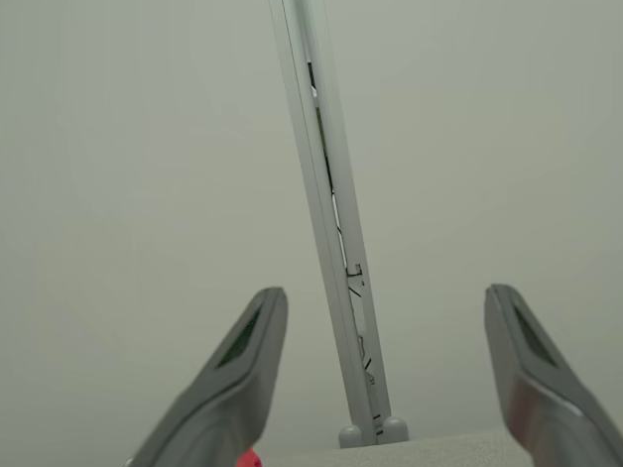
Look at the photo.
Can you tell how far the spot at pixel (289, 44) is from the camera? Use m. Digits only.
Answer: 0.690
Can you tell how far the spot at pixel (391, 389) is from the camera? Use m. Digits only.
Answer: 0.773
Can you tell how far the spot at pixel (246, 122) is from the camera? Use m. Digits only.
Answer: 0.725
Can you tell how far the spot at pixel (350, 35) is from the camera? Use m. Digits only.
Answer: 0.681
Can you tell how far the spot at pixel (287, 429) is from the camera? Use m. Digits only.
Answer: 0.802
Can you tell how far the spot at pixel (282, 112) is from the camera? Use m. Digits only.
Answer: 0.713
